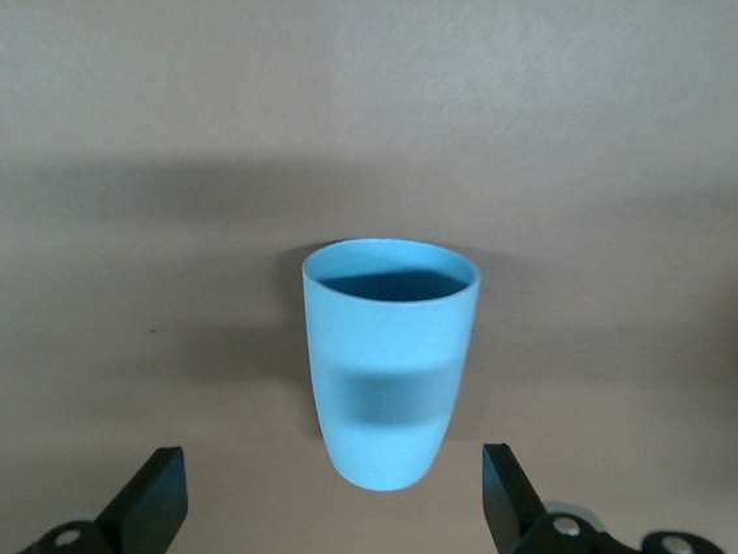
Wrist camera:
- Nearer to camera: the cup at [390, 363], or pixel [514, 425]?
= cup at [390, 363]
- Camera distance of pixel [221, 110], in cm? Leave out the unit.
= 23.7
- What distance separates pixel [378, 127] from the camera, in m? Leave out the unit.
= 0.239
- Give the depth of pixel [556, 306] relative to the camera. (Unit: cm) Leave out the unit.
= 26.7
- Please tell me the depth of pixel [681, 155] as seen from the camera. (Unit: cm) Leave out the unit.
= 24.3
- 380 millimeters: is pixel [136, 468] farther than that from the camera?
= nope
